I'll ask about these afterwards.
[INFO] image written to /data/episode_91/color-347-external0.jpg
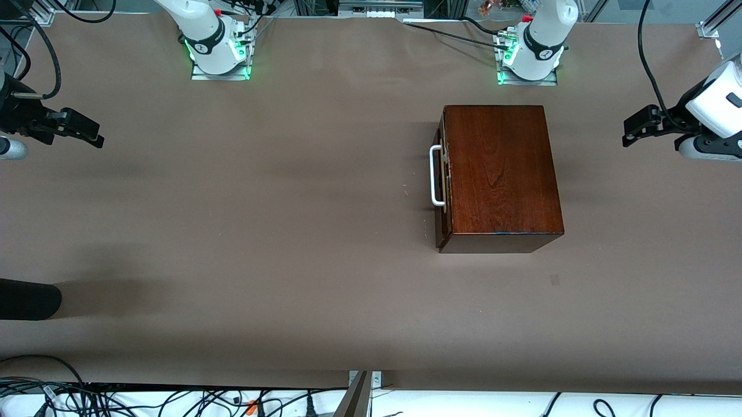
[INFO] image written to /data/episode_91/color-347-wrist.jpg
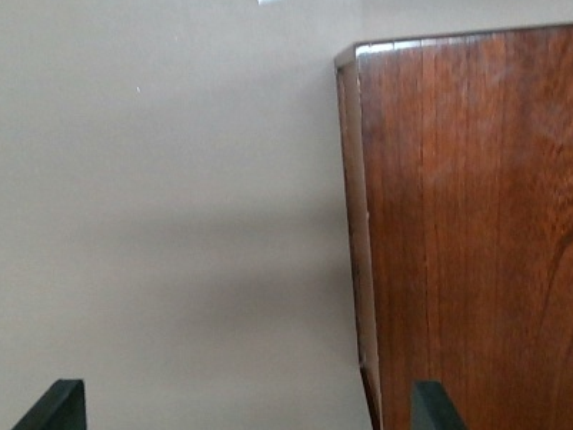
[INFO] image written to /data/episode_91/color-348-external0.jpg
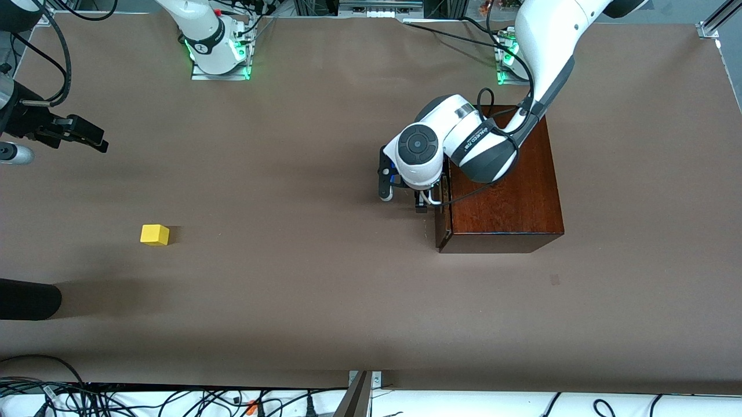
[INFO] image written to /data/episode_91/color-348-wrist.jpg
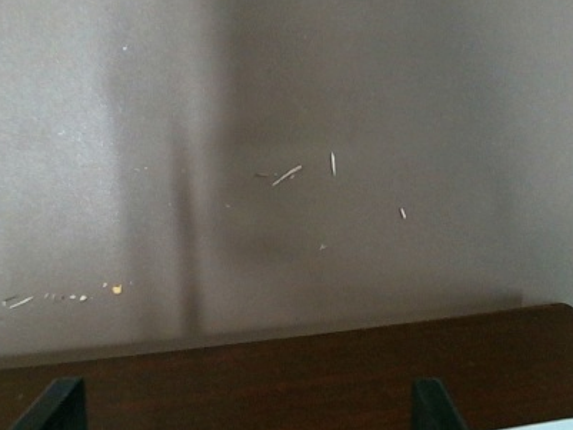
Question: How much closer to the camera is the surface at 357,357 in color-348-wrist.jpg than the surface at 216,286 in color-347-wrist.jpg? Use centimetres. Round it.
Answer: 33 centimetres

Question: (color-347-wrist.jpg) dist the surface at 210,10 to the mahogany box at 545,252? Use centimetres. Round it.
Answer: approximately 37 centimetres

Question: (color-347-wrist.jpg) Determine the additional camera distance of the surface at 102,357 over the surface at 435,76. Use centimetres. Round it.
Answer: approximately 27 centimetres

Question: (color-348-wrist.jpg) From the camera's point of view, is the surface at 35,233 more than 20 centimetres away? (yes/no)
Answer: yes

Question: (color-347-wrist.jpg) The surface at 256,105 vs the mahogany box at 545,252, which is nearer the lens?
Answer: the mahogany box at 545,252

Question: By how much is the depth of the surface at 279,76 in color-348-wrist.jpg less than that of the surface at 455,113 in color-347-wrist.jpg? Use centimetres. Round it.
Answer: 10 centimetres

